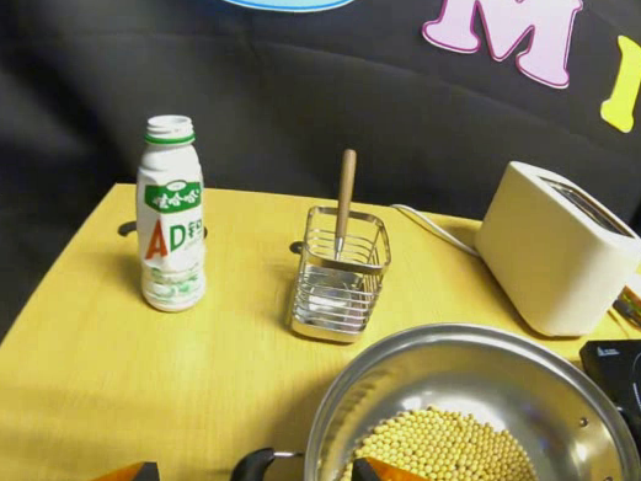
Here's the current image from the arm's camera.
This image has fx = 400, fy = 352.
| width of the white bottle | 5.4cm |
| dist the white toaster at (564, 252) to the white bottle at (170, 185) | 42.0cm |
